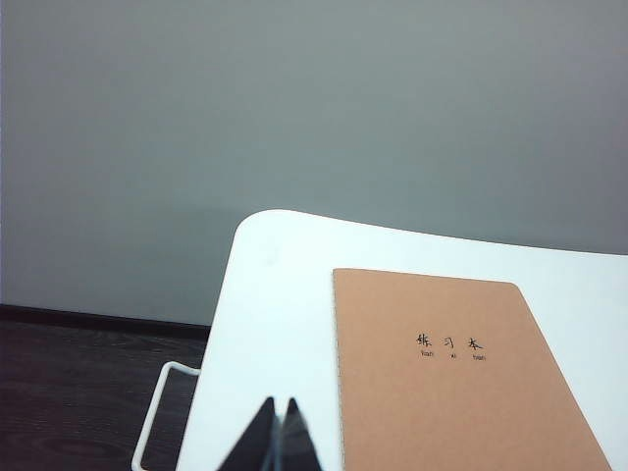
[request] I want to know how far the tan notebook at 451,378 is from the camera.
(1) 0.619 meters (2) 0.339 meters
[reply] (2)
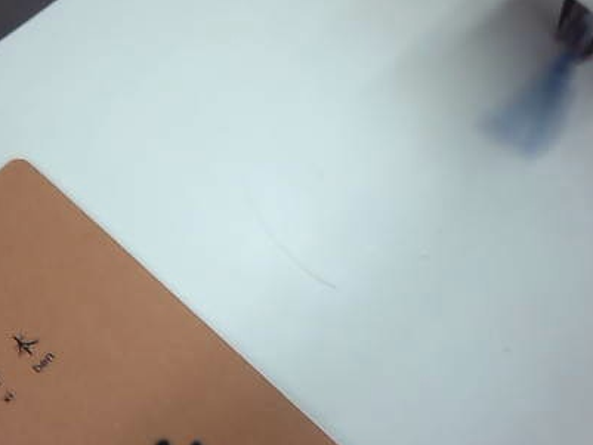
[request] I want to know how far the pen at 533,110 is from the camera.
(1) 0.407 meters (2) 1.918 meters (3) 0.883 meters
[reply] (1)
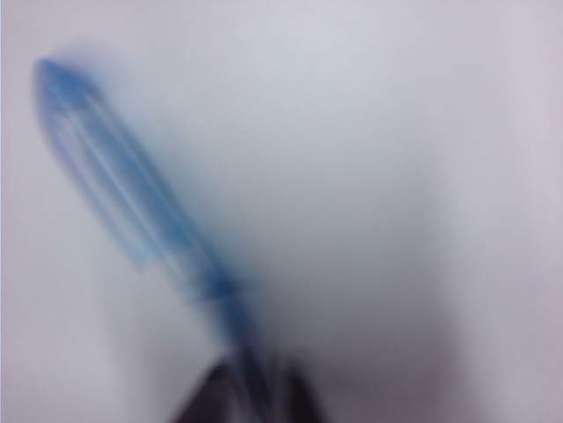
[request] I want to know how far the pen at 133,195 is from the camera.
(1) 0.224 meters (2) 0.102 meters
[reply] (2)
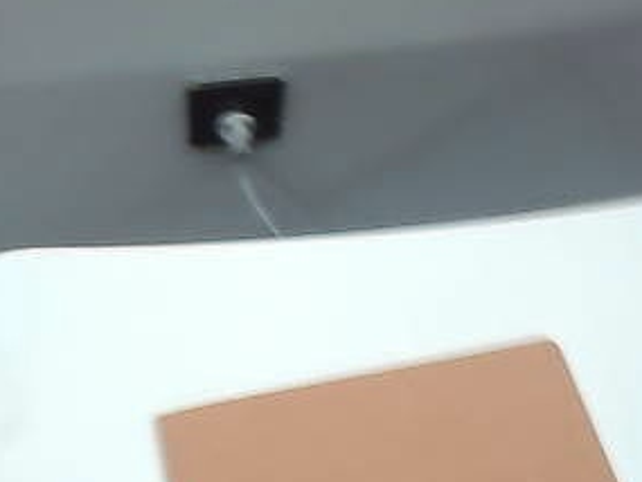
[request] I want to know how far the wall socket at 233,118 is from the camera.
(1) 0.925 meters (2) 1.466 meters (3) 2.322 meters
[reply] (1)
